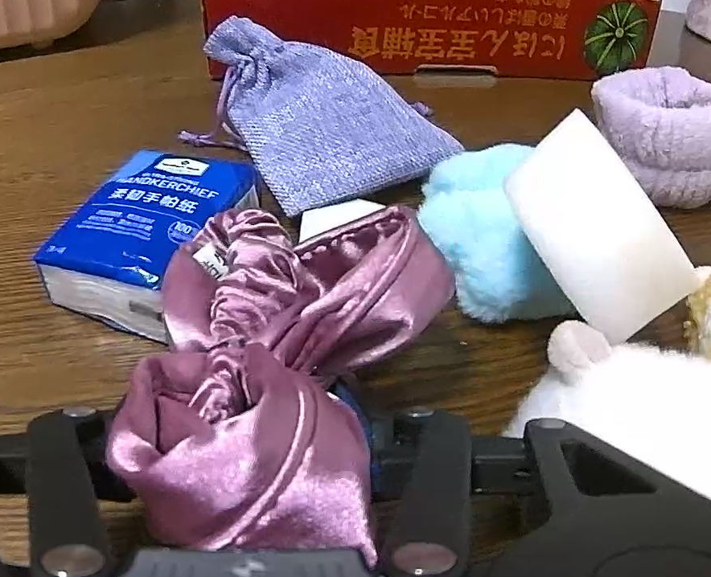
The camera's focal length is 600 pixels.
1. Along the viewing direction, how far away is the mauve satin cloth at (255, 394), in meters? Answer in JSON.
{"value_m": 0.114}
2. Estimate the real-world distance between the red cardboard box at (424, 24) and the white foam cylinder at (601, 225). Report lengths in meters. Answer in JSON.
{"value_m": 0.259}
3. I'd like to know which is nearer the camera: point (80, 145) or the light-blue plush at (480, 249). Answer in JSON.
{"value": "light-blue plush at (480, 249)"}
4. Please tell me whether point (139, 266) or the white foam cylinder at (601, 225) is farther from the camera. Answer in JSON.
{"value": "point (139, 266)"}
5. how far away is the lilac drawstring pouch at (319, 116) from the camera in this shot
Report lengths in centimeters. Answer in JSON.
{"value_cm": 25.3}
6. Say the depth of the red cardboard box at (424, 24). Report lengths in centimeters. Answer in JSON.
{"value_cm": 34.7}
